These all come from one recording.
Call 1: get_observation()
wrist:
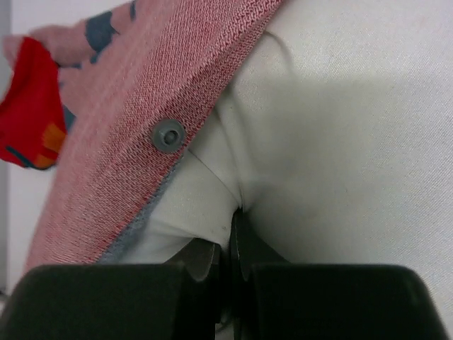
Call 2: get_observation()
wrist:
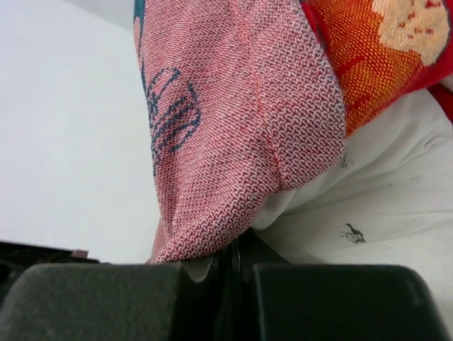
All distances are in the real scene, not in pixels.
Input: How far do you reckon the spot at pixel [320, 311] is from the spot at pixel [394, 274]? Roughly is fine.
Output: 1 cm
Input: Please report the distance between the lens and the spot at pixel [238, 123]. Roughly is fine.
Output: 9 cm
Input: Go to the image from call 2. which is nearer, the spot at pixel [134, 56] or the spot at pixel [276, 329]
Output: the spot at pixel [276, 329]
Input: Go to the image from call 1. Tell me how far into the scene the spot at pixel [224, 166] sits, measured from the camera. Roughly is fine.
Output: 12 cm
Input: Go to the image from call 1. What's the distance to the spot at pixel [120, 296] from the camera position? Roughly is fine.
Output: 3 cm
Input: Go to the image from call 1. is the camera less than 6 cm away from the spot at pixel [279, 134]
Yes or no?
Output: no
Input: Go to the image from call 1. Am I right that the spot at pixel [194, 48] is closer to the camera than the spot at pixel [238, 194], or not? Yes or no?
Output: yes
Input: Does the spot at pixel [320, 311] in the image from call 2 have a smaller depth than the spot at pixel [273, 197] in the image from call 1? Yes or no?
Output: yes
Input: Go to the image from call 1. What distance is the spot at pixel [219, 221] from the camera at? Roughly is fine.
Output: 11 cm
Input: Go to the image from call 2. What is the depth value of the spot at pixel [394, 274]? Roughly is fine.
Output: 3 cm
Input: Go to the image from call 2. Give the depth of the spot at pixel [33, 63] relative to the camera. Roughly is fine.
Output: 69 cm
